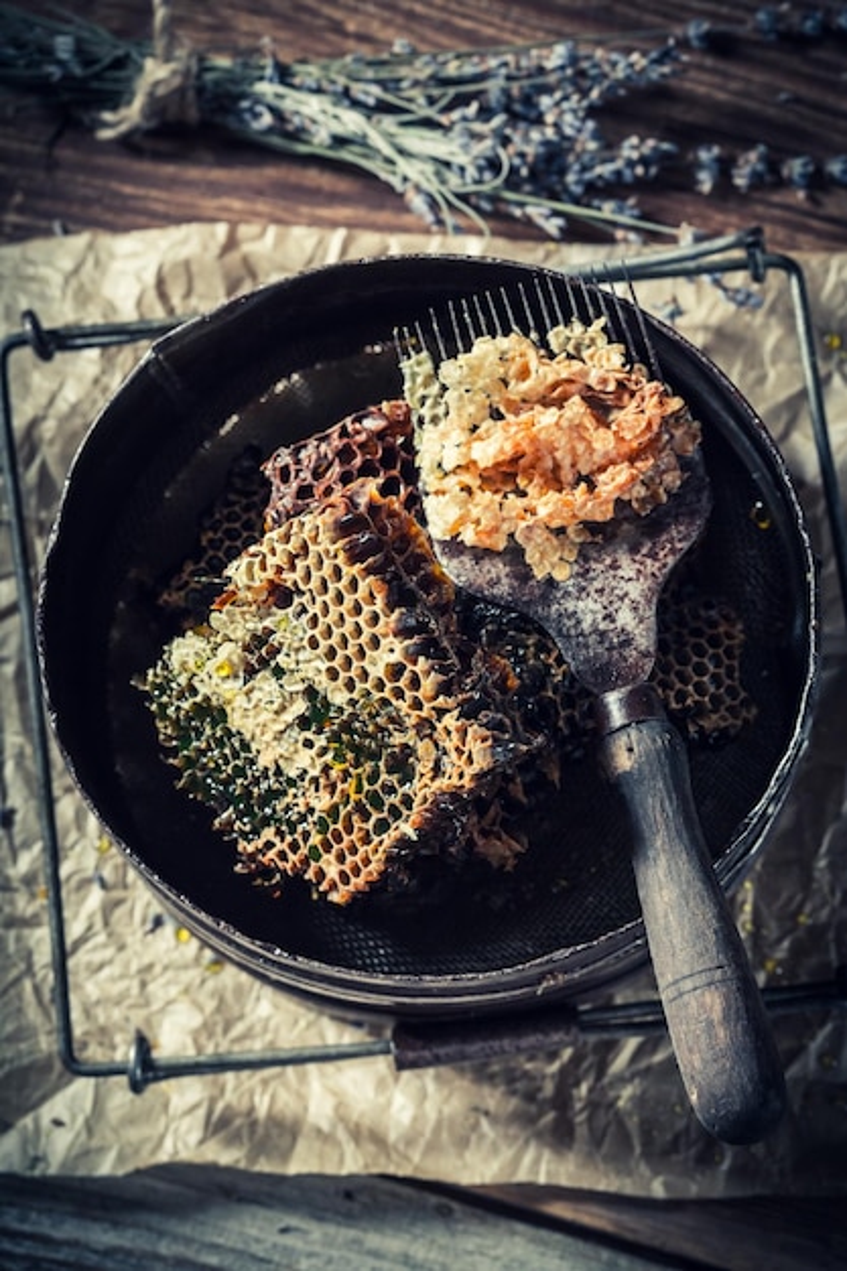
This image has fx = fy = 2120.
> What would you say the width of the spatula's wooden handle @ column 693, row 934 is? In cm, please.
~2.2 centimeters
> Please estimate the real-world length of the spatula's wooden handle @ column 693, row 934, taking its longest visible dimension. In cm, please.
~11.4 centimeters
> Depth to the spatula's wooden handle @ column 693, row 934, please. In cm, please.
~51.9 centimeters
